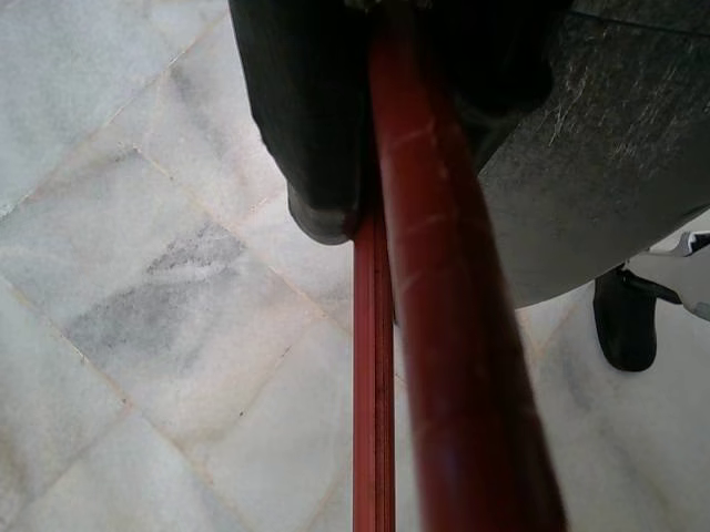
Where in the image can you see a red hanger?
(445, 334)

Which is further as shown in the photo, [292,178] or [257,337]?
[257,337]

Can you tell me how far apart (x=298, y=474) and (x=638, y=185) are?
20.58 inches

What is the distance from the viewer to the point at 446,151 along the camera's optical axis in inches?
2.22

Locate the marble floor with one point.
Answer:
[166,334]

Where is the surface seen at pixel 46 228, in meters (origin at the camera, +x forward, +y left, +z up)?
(0.603, 0.428, 0.063)

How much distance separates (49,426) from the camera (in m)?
0.559

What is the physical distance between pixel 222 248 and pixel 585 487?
556 mm

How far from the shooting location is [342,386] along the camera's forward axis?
1.857ft

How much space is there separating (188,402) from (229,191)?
0.944 ft

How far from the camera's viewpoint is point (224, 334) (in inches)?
22.74

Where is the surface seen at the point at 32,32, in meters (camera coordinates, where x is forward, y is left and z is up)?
(0.647, 0.478, 0.357)

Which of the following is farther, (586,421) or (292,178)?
(586,421)

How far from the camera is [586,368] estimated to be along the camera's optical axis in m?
0.571

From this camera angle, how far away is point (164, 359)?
1.875 feet

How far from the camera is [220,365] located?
57.1 cm

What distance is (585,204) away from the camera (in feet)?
0.461

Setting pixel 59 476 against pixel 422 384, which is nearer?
pixel 422 384

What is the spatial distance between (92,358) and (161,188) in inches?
9.62
